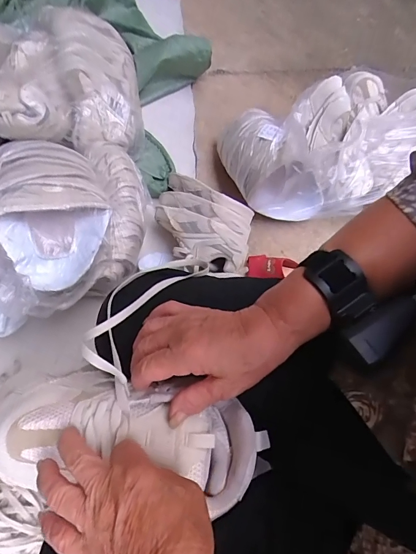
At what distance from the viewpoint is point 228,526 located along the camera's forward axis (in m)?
0.321

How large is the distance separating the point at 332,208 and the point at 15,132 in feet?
2.310

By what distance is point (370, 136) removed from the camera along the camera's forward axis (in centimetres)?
80.1

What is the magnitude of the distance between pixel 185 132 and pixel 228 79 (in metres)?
0.213

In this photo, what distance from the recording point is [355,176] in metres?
0.827

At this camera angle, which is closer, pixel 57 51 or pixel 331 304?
pixel 331 304

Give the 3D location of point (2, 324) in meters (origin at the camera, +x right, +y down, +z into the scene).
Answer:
(-0.348, 0.080, 0.621)

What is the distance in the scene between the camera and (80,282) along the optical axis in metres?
0.615

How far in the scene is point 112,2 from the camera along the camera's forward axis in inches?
45.63

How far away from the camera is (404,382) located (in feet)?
0.919

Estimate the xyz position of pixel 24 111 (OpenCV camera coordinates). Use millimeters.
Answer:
(-358, -322, 701)

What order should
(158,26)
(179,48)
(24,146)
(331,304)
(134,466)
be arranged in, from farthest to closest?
(158,26) > (179,48) > (24,146) > (331,304) > (134,466)

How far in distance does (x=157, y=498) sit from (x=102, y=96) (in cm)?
80.4

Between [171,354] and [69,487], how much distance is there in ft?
0.368

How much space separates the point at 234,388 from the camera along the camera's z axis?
0.280 m

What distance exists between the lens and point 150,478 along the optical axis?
0.243m

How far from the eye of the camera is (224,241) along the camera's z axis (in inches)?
28.31

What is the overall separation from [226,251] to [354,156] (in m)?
0.366

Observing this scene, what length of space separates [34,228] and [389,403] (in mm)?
559

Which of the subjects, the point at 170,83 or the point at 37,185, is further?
the point at 170,83

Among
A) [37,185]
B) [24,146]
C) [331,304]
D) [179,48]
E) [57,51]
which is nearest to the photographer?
[331,304]

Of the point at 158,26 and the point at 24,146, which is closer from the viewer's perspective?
the point at 24,146

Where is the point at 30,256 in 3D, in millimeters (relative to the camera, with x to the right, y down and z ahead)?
(-290, -34, 597)
